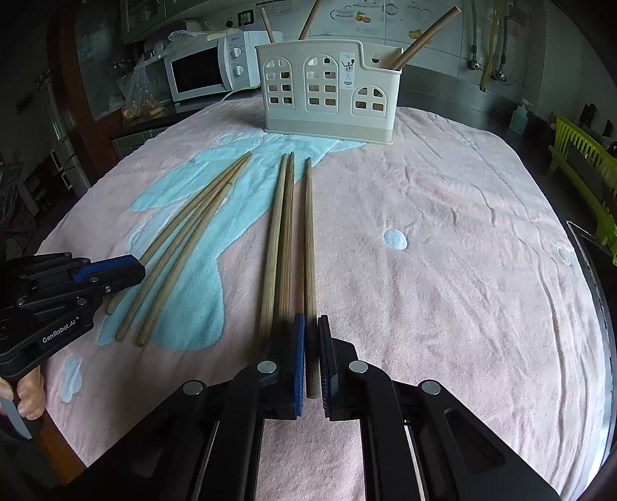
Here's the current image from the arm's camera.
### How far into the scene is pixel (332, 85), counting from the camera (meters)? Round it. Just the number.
0.24

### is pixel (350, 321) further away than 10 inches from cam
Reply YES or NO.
NO.

